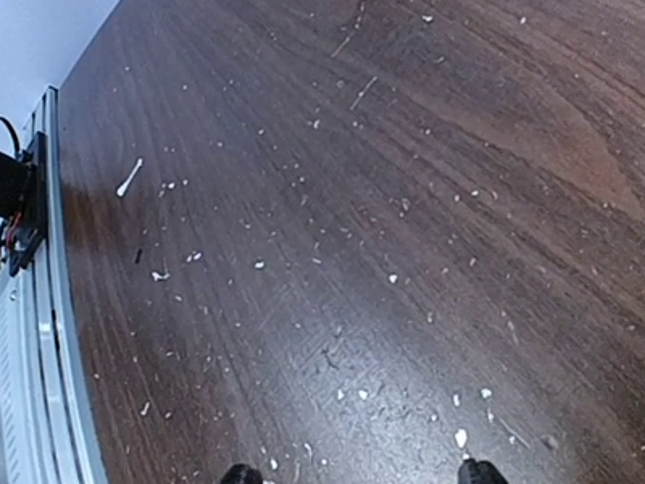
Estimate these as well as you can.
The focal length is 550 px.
[INFO] the surface at column 345, row 462 depth estimate: 17.8 cm
[INFO] front-most of the surface at column 8, row 329, the surface at column 389, row 347: the surface at column 389, row 347
[INFO] depth at the surface at column 205, row 173: 29.9 cm
[INFO] the surface at column 221, row 37 depth estimate: 35.0 cm
[INFO] the surface at column 158, row 163 z distance from camera: 34.4 cm
[INFO] depth reading for the surface at column 150, row 25: 46.5 cm
[INFO] straight-line distance the surface at column 345, row 462 to the surface at column 221, row 37: 28.4 cm
